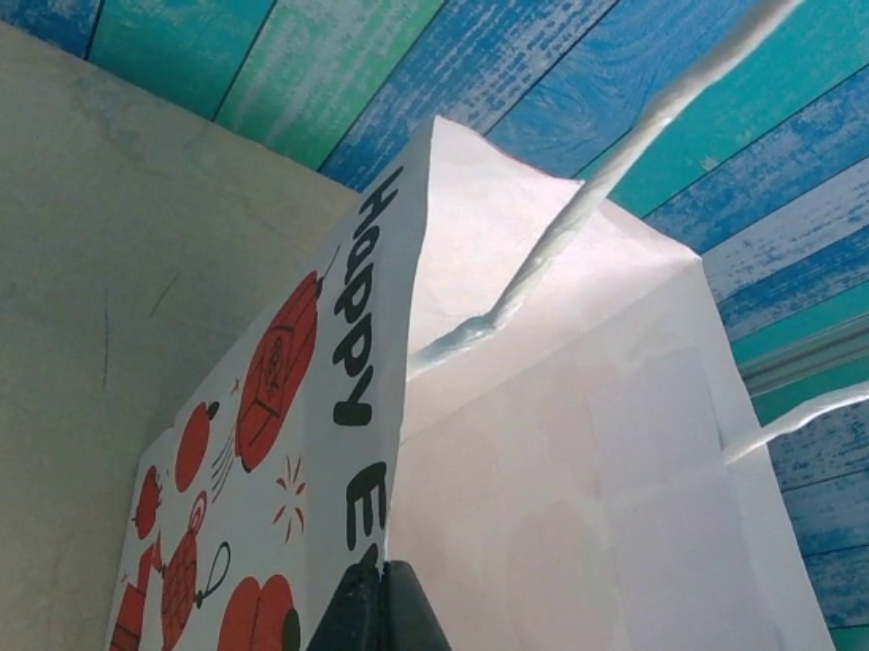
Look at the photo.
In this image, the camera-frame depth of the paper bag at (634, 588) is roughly seven inches.
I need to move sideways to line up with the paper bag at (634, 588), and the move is three inches to the right.
